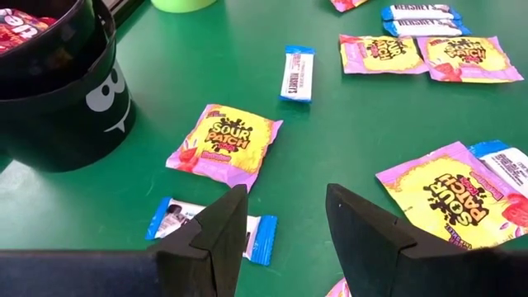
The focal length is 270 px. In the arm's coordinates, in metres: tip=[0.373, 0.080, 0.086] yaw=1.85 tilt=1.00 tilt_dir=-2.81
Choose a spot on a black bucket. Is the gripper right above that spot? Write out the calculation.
Black bucket: at (64, 124)
Going straight down, the gripper lands at: (291, 259)
Offset right in the picture ≈ -0.161 m
Offset up in the picture ≈ 0.081 m
Picture right, in the arm's axes = (cos(yaw), sin(yaw)) = (cos(1.85), sin(1.85)) = (-0.276, 0.961)
Picture up, in the arm's axes = (-sin(yaw), cos(yaw)) = (-0.961, -0.276)
Move = offset right * picture right + offset up * picture up = -0.161 * (-0.276, 0.961) + 0.081 * (-0.961, -0.276) = (-0.033, -0.177) m
Target = tip + move = (0.373, 0.080) + (-0.033, -0.177) = (0.340, -0.097) m
Length of the move = sqrt((-0.033)^2 + (-0.177)^2) = 0.180 m
Lined up (within 0.02 m)? 0.180 >= 0.02, so no
